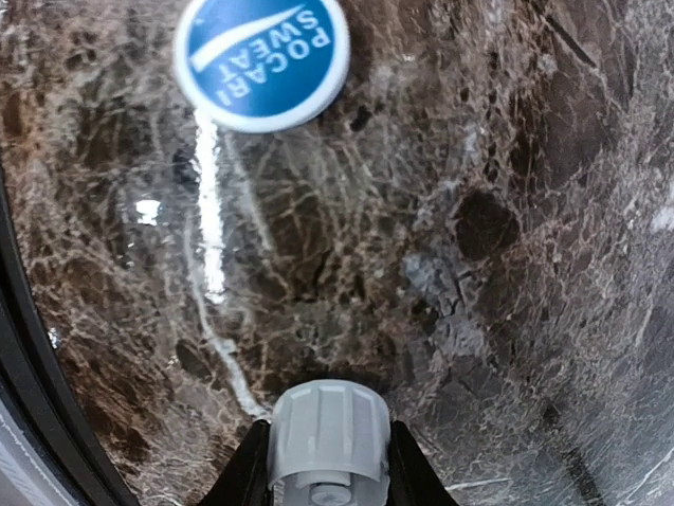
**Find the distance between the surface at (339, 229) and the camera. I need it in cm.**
That's 7.9 centimeters.

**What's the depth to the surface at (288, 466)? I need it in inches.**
Approximately 2.8 inches.

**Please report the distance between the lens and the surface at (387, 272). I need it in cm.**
Close to 8.4 centimeters.

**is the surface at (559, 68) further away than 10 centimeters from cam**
No.

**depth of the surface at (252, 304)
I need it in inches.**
3.4 inches from the camera.

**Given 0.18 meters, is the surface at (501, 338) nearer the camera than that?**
Yes.

